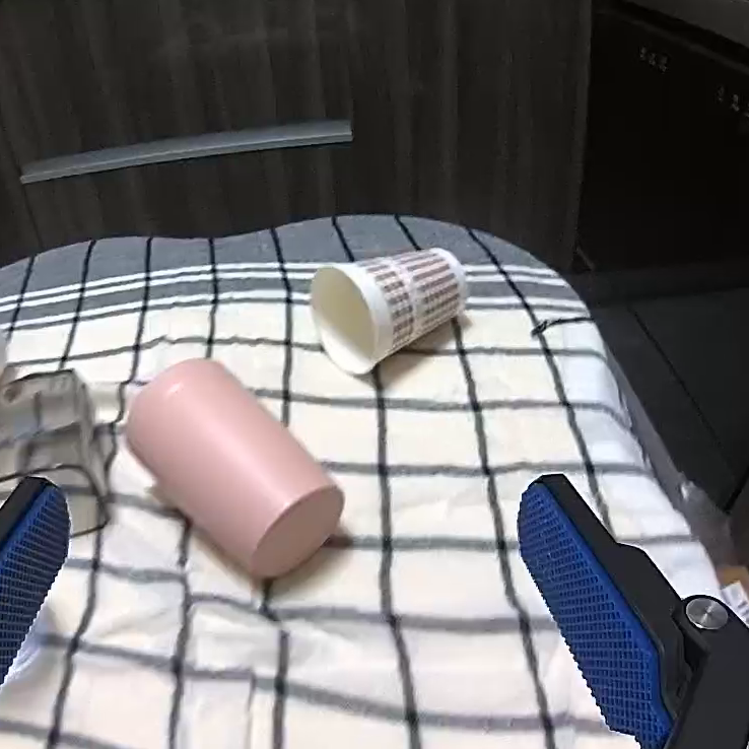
Question: What's the depth of the pink cup @ column 223, row 460 in this frame? Use mm. Format: JSON
Answer: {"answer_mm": 288}

Question: What's the depth of the paper cup @ column 370, row 309 in this frame? Use mm. Format: JSON
Answer: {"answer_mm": 373}

Question: How long is it, the pink cup @ column 223, row 460? Use mm. Format: JSON
Answer: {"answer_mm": 119}

Question: Not the length, the width: how wide is the pink cup @ column 223, row 460? Use mm. Format: JSON
Answer: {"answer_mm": 65}

Question: Let me check the distance from the paper cup @ column 370, row 309 to the pink cup @ column 223, row 460. Use mm. Format: JSON
Answer: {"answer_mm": 137}

